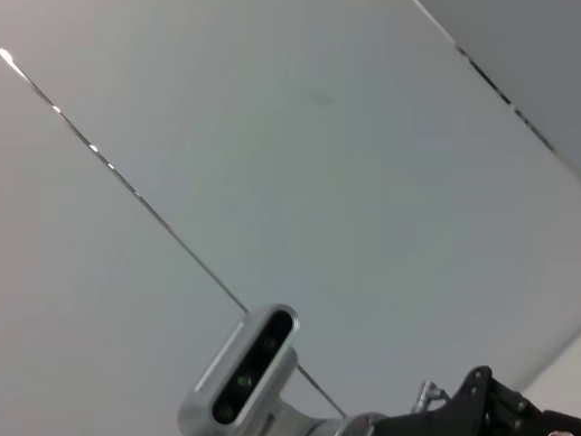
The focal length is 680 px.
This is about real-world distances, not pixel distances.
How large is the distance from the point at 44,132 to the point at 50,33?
11.9 cm

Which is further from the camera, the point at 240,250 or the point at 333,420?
the point at 240,250

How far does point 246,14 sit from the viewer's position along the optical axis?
0.825m

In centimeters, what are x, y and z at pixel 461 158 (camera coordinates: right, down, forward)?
(21.2, -7.3, 83.1)

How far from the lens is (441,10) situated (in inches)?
32.31

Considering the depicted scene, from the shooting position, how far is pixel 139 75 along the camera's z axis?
814 millimetres

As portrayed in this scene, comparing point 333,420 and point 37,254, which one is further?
point 37,254

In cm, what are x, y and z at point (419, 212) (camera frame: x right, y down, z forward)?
(15.8, -0.7, 82.5)

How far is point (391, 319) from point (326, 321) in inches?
3.11

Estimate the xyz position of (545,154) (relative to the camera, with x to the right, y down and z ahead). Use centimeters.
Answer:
(31.9, -8.0, 83.8)

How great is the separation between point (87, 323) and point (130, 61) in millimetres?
311

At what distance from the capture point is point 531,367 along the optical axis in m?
0.825

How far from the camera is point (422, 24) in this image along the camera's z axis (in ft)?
2.744

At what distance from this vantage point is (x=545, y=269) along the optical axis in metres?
0.831

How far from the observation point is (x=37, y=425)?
0.787 meters

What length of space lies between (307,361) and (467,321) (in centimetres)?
20.1

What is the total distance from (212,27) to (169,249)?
27.2cm

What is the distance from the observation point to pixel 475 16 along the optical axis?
2.580 ft

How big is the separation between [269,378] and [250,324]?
0.036 metres

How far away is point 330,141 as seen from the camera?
2.697ft
